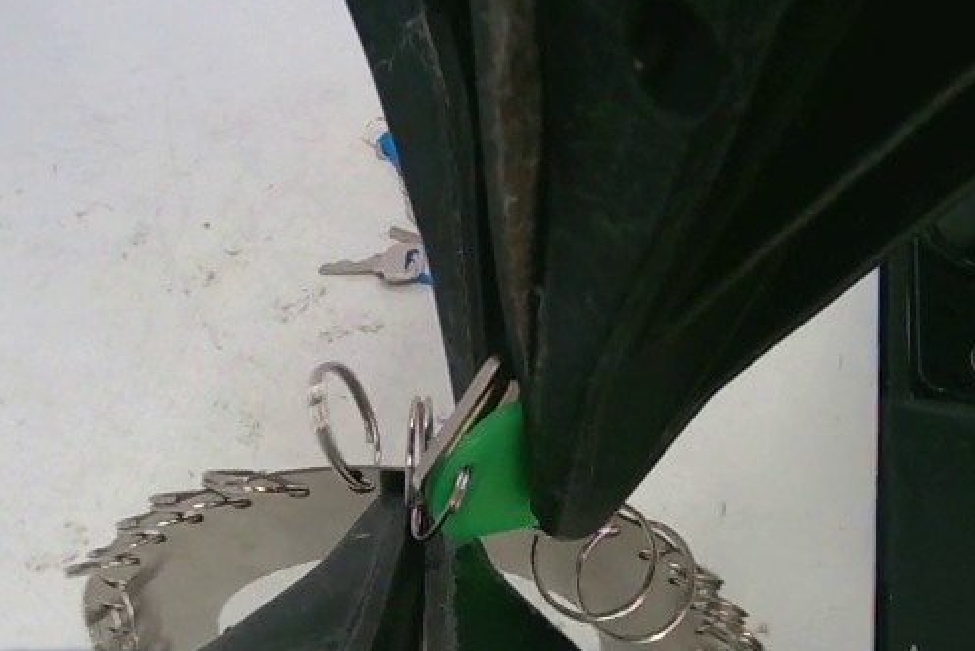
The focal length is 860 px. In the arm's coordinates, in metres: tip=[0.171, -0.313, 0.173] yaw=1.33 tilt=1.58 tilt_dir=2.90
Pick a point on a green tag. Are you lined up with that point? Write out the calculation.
Green tag: pixel (495, 511)
Where the gripper would land if it went straight down: (422, 511)
Error right in the picture ≈ 0.013 m
Error up in the picture ≈ -0.019 m
Picture right, in the arm's axes = (cos(yaw), sin(yaw)) = (cos(1.33), sin(1.33)) = (0.238, 0.971)
Picture up, in the arm's axes = (-sin(yaw), cos(yaw)) = (-0.971, 0.238)
Move = error right × picture right + error up × picture up = 0.013 × (0.238, 0.971) + (-0.019) × (-0.971, 0.238) = (0.022, 0.008) m
Goal = tip + move = (0.171, -0.313) + (0.022, 0.008) = (0.193, -0.305) m
Length of the move = √(0.022² + 0.008²) = 0.023 m
Lined up (within 0.02 m)? 0.023 ≥ 0.02, so no
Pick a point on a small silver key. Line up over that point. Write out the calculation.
Small silver key: pixel (396, 266)
Where the gripper would land if it went straight down: (422, 511)
Error right in the picture ≈ -0.033 m
Error up in the picture ≈ 0.242 m
Picture right, in the arm's axes = (cos(yaw), sin(yaw)) = (cos(1.33), sin(1.33)) = (0.238, 0.971)
Picture up, in the arm's axes = (-sin(yaw), cos(yaw)) = (-0.971, 0.238)
Move = error right × picture right + error up × picture up = -0.033 × (0.238, 0.971) + 0.242 × (-0.971, 0.238) = (-0.243, 0.026) m
Goal = tip + move = (0.171, -0.313) + (-0.243, 0.026) = (-0.072, -0.287) m
Length of the move = √((-0.243)² + 0.026²) = 0.244 m
Lined up before the move (within 0.02 m)? 0.244 ≥ 0.02, so no
